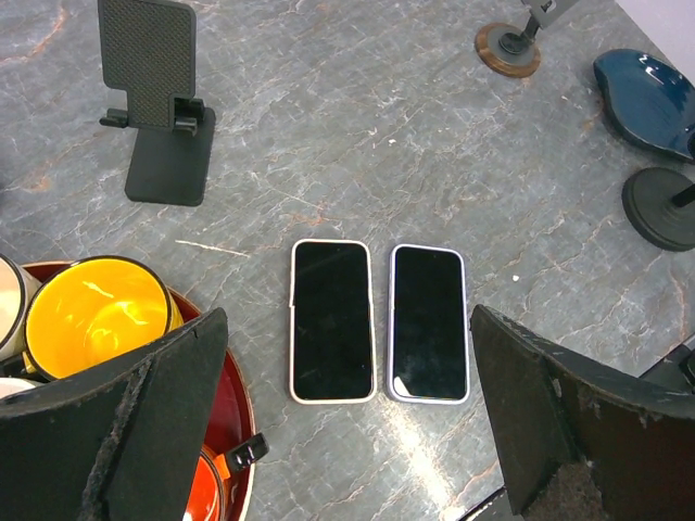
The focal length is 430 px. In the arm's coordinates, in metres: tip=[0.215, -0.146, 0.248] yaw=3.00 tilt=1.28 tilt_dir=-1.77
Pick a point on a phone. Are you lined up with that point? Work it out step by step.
Phone: pixel (331, 335)
Spot straight below the gripper: (302, 389)
Gap right in the image ≈ 0.024 m
Gap up in the image ≈ 0.047 m
Image right, in the arm's axes = (cos(yaw), sin(yaw)) = (cos(3.00), sin(3.00)) = (-0.990, 0.141)
Image up, in the arm's axes = (-sin(yaw), cos(yaw)) = (-0.141, -0.990)
Move = gap right * image right + gap up * image up = 0.024 * (-0.990, 0.141) + 0.047 * (-0.141, -0.990) = (-0.030, -0.043) m
Goal = tip + move = (0.215, -0.146) + (-0.030, -0.043) = (0.185, -0.189) m
Length of the move = sqrt((-0.030)^2 + (-0.043)^2) = 0.052 m
Lined up (within 0.02 m)? 0.052 >= 0.02, so no
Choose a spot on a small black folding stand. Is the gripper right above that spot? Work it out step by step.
Small black folding stand: pixel (148, 35)
Spot straight below the gripper: (302, 389)
Gap right in the image ≈ -0.135 m
Gap up in the image ≈ 0.242 m
Image right, in the arm's axes = (cos(yaw), sin(yaw)) = (cos(3.00), sin(3.00)) = (-0.990, 0.141)
Image up, in the arm's axes = (-sin(yaw), cos(yaw)) = (-0.141, -0.990)
Move = gap right * image right + gap up * image up = -0.135 * (-0.990, 0.141) + 0.242 * (-0.141, -0.990) = (0.100, -0.259) m
Goal = tip + move = (0.215, -0.146) + (0.100, -0.259) = (0.315, -0.405) m
Length of the move = sqrt(0.100^2 + (-0.259)^2) = 0.278 m
Lined up (within 0.02 m)? 0.278 >= 0.02, so no
